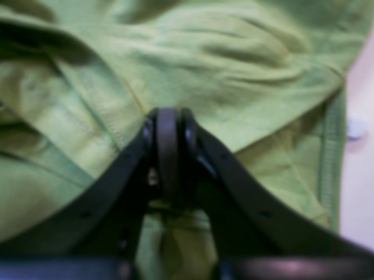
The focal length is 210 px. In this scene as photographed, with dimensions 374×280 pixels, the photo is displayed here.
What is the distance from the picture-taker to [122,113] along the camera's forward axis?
10.4cm

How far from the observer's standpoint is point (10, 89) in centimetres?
9.9

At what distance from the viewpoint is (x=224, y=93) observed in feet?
0.352

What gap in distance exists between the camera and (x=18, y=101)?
100 millimetres

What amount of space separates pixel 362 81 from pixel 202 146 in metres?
0.107

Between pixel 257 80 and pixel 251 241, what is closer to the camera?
pixel 251 241

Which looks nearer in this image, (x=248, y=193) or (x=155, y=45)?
(x=248, y=193)

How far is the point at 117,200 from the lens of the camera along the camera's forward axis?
0.204ft

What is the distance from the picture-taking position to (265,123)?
0.106 metres

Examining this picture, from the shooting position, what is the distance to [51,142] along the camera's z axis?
0.107 metres

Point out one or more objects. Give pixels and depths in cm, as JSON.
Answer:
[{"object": "shirt", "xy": [239, 59], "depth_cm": 10.9}, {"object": "small white fleck", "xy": [356, 126], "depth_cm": 12.3}]

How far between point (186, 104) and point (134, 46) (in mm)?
40

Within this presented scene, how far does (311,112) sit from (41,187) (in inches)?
5.71

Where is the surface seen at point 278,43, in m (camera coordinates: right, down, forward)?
(0.046, -0.049, 0.110)

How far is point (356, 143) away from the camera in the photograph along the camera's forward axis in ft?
0.401

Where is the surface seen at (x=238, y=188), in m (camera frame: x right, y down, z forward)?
(0.016, 0.015, 0.067)
